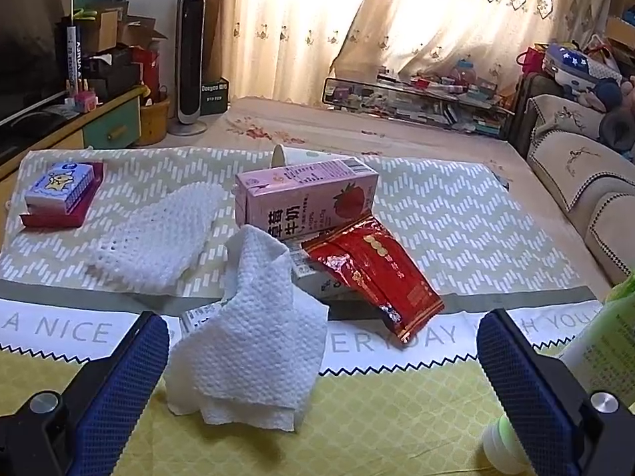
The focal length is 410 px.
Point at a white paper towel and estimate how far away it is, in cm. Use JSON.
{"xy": [249, 366], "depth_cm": 20.8}
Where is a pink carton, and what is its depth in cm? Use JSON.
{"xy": [323, 194], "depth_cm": 33.3}
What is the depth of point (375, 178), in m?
0.36
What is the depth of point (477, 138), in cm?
240.0
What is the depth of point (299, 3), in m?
2.56
